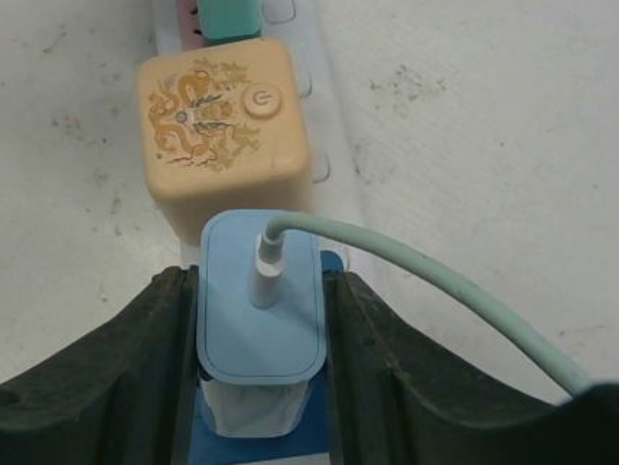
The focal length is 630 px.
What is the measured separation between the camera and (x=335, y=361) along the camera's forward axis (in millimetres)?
124

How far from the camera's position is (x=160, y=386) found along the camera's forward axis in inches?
3.97

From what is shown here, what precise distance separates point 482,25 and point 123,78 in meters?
0.190

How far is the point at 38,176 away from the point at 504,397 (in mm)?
272

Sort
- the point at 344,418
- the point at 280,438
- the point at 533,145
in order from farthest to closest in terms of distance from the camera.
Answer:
the point at 533,145
the point at 280,438
the point at 344,418

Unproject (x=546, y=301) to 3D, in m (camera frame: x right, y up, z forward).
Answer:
(0.105, -0.030, 0.286)

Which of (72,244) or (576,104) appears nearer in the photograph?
(72,244)

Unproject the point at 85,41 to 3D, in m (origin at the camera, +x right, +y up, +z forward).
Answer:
(-0.119, 0.101, 0.321)

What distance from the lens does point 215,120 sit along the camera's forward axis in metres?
0.210

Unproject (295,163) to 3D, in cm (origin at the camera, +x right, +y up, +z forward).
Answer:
(-0.5, 2.3, 20.6)

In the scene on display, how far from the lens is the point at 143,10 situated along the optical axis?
0.328 metres

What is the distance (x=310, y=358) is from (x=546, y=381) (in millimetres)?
182

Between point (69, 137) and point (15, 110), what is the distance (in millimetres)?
34

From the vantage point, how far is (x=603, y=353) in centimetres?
28.0

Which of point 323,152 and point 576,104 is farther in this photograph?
point 576,104

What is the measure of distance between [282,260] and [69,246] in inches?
7.41

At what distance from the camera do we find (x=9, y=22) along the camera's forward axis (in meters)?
0.324

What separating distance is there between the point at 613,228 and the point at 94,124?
0.834 feet

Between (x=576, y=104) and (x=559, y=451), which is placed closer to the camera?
(x=559, y=451)

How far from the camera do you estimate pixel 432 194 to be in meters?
0.300

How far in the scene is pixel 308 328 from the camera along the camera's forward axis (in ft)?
0.429

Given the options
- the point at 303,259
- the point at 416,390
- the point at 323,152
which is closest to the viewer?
the point at 416,390

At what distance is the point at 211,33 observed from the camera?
0.883 feet
